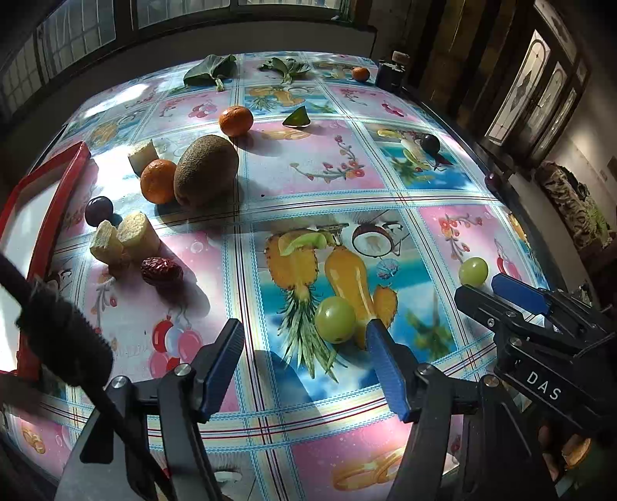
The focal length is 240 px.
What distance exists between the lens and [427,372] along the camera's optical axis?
7.0cm

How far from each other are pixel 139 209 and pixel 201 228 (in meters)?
0.069

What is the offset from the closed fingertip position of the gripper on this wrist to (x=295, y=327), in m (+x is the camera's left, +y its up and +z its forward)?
(0.005, -0.003, 0.001)

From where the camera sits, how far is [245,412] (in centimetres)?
10.4

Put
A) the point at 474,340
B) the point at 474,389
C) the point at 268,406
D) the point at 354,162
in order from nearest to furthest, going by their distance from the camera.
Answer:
the point at 474,389, the point at 268,406, the point at 474,340, the point at 354,162

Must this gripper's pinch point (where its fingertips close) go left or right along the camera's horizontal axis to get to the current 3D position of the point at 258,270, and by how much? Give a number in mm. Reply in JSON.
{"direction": "left", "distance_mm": 30}

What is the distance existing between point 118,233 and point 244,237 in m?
0.091

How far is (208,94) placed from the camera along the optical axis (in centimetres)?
27.8

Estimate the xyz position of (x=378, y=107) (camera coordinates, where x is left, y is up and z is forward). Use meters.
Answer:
(-0.111, 0.234, 0.296)

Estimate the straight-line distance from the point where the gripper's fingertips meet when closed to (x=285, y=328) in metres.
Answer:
0.012

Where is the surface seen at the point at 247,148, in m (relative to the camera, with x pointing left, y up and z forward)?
(0.057, 0.109, 0.208)

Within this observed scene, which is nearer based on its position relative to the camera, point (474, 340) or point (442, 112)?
point (474, 340)

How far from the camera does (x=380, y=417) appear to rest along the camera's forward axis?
0.107 meters

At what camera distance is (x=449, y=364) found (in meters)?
0.124

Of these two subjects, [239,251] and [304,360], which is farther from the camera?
[239,251]

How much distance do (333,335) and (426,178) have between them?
0.193 m

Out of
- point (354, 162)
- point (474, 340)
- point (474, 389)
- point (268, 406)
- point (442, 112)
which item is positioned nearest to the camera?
point (474, 389)

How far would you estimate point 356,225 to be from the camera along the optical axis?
17.3 centimetres

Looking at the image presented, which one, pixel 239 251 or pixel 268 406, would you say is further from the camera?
pixel 239 251

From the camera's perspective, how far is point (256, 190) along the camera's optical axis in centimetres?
18.1

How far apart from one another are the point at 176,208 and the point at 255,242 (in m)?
0.076

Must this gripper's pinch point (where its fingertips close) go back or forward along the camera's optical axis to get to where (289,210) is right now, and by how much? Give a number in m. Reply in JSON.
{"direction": "forward", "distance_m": 0.043}

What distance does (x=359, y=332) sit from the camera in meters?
0.133

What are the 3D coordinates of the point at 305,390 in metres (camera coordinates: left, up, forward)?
(0.000, -0.069, 0.113)

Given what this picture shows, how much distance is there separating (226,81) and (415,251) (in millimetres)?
408

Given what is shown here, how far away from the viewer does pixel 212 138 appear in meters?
0.149

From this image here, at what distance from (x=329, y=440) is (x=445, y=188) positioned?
9.70 inches
